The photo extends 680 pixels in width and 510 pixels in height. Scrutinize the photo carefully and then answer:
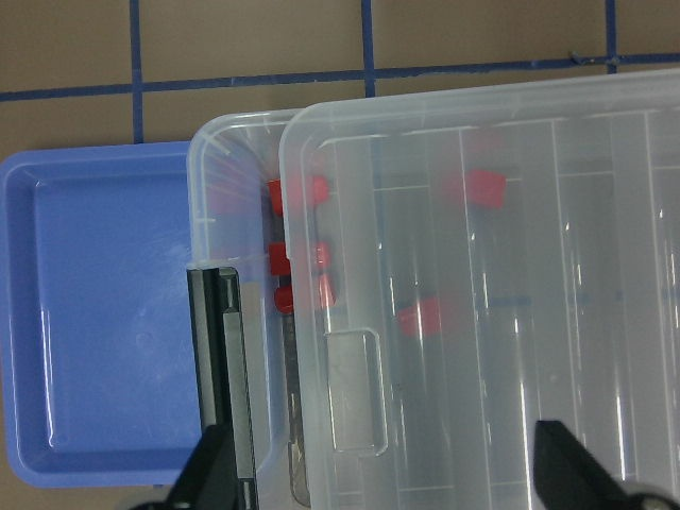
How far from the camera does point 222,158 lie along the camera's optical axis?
35.5cm

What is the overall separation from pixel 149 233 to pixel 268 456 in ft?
0.823

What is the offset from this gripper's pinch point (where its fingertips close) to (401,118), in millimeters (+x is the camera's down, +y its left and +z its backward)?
(-151, -27, -173)

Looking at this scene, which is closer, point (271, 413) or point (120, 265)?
point (271, 413)

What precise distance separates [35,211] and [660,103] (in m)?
0.553

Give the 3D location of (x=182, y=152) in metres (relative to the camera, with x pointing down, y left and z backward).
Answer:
(-0.100, 0.154, -0.473)

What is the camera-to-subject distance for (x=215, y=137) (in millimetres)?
331

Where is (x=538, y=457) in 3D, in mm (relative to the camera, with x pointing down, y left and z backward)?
(58, -56, -141)

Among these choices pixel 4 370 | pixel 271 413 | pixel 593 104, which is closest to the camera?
pixel 593 104

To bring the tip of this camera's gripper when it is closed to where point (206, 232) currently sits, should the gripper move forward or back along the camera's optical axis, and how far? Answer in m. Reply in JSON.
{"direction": "forward", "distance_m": 0.172}

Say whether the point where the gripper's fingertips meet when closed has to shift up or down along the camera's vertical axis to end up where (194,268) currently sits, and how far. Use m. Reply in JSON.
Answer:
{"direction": "up", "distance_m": 0.050}

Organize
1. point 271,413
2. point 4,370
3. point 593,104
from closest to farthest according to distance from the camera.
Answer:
point 593,104 → point 271,413 → point 4,370

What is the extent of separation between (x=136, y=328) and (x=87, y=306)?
0.056 meters

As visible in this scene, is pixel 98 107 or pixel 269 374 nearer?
pixel 269 374

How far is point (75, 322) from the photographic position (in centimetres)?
50.5

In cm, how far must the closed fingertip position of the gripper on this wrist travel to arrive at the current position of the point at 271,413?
30.4

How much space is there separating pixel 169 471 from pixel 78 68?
417 millimetres

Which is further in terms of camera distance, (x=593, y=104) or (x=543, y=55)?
(x=543, y=55)

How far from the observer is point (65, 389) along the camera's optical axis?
0.505 m

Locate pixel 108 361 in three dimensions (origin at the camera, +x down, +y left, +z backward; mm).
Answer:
(107, 239, -504)

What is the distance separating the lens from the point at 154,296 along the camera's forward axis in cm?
50.2

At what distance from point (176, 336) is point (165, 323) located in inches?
0.70

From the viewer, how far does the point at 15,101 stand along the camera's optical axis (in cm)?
50.7

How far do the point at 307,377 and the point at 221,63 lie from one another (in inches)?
13.46

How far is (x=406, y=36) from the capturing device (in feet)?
1.627

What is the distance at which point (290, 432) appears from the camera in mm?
495

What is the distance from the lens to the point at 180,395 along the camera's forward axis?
1.643ft
